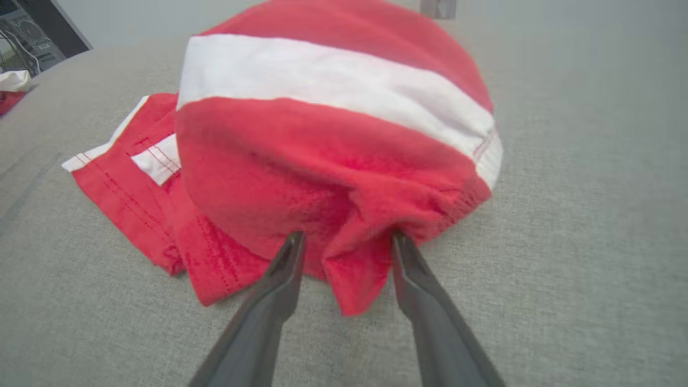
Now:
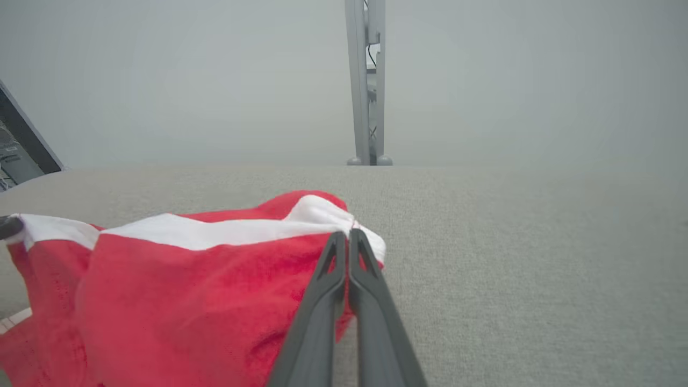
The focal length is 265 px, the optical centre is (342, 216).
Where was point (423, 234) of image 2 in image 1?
[546, 73]
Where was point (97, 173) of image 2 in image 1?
[140, 42]
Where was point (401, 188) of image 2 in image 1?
[506, 32]
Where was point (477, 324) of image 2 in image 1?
[628, 159]
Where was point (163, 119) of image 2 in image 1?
out of view
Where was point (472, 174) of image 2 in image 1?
[594, 21]
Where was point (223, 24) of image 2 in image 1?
out of view
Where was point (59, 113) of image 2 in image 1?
out of view
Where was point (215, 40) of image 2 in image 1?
out of view
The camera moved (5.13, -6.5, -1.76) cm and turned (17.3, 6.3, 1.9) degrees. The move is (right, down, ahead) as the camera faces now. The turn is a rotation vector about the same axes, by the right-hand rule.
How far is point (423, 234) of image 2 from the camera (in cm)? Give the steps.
Match in image 1: (546, 73)
Lens distortion: too large to triangulate
Depth by eye ≈ 25.1 cm
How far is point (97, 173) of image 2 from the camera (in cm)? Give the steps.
Match in image 1: (140, 42)
Lens distortion: too large to triangulate
Depth by eye ≈ 45.8 cm
